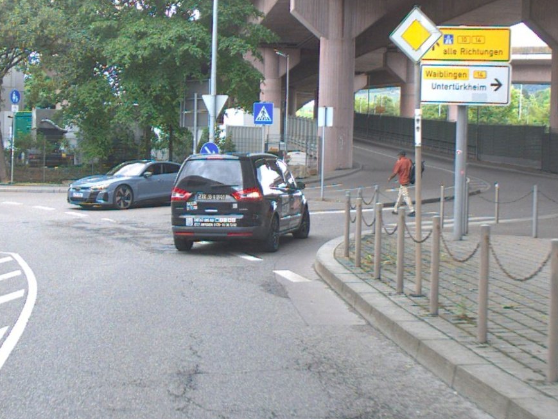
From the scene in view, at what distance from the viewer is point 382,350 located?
9167 millimetres

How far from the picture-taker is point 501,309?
10137mm

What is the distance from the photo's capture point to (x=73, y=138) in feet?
170

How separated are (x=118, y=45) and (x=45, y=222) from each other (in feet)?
61.5

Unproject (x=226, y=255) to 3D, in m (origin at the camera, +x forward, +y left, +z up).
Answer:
(18.11, 0.91, -0.76)

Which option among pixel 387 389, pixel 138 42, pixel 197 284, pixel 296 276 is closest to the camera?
pixel 387 389

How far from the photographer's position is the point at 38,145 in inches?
2086

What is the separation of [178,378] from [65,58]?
38.5m

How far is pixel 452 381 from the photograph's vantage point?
25.0 ft

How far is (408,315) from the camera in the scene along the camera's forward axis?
389 inches

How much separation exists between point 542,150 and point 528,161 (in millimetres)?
2574

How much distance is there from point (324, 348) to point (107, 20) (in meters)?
38.4

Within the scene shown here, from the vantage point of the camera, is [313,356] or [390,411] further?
[313,356]

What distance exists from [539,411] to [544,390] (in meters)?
0.55

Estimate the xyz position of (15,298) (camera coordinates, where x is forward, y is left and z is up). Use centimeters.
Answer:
(1240, 317, -102)

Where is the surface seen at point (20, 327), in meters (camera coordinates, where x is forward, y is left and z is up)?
(10.22, 2.56, -1.11)

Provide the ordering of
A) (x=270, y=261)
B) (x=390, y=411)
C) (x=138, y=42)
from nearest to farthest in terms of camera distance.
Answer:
1. (x=390, y=411)
2. (x=270, y=261)
3. (x=138, y=42)

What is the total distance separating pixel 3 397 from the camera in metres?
7.09

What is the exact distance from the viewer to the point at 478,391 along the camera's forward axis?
7.16 m

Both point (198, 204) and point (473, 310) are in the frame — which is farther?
point (198, 204)

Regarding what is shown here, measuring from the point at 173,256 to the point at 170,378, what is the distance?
10113 millimetres

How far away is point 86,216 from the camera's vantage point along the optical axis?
1130 inches

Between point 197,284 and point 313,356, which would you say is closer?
point 313,356
